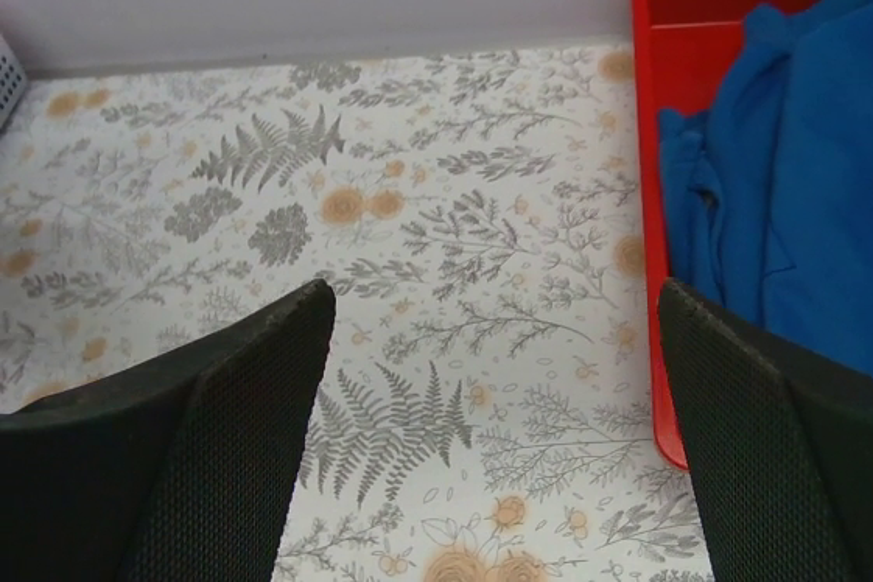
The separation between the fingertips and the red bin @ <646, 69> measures 14.7 inches.
